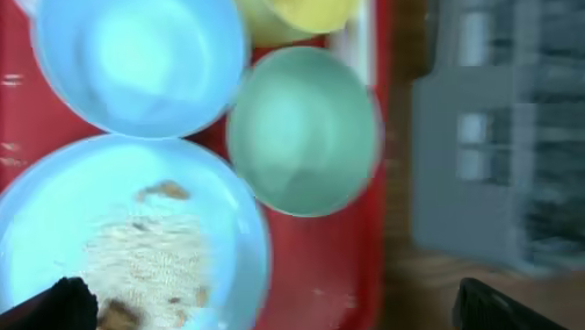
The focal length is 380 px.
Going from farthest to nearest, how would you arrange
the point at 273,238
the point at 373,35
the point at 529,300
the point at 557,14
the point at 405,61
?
the point at 529,300 → the point at 557,14 → the point at 405,61 → the point at 373,35 → the point at 273,238

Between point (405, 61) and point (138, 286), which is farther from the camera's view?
point (405, 61)

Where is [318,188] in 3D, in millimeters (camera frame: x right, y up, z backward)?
(21, -20, -316)

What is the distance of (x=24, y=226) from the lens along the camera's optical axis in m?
0.225

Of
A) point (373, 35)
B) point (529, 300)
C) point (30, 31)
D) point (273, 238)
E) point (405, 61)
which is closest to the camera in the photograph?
point (30, 31)

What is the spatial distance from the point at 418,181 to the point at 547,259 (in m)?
0.123

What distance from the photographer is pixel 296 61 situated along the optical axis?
10.64 inches

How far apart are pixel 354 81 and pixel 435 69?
139 mm

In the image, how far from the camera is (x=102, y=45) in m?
0.244

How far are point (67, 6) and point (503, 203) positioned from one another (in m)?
0.336

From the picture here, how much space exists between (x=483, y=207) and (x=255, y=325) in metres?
0.213

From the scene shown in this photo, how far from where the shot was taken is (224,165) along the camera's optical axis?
0.267m

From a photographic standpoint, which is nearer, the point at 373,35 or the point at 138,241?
the point at 138,241

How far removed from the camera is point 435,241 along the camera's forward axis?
36.4cm

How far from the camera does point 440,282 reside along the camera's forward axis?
15.96 inches

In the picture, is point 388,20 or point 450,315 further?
point 450,315

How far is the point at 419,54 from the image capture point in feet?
1.244

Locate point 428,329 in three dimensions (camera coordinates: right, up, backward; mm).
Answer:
(142, -172, -400)

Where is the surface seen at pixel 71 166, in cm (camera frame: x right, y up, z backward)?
(-14.2, -0.1, -23.4)

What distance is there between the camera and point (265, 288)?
28.6 centimetres

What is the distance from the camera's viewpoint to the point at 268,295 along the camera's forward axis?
1.016 ft

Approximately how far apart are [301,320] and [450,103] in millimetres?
234

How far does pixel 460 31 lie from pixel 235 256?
27.2cm
